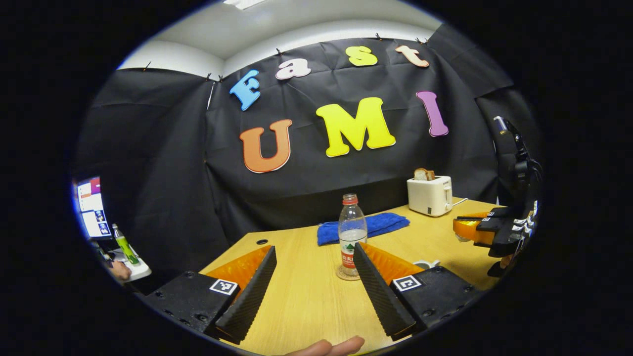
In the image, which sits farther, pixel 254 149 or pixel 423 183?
pixel 254 149

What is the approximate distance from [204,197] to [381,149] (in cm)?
92.5

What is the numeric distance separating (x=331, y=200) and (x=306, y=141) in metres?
0.32

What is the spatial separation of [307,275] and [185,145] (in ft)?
2.91

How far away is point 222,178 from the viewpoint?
73.3 cm

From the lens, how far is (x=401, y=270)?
0.08m

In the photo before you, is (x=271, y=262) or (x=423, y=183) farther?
(x=423, y=183)

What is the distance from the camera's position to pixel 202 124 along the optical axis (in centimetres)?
72.2

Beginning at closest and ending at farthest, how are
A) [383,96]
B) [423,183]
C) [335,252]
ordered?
[335,252], [423,183], [383,96]

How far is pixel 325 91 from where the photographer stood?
0.68 metres

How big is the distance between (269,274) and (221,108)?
3.412 ft

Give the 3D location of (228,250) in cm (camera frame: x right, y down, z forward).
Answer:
(-34.2, 31.1, 49.8)

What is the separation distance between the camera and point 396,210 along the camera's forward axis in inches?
26.16

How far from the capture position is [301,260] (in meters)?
0.40

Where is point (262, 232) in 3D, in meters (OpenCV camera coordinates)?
(-0.257, 0.280, 0.703)

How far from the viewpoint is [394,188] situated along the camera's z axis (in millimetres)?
681

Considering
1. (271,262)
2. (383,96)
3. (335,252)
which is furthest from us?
(383,96)

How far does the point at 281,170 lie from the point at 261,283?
649 millimetres

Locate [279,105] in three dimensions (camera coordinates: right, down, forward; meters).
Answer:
(-0.186, -0.454, 0.725)

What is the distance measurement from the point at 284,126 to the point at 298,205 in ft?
1.44

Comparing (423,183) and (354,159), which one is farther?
(354,159)

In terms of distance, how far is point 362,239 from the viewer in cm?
28.9

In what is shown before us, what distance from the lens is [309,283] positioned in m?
0.29
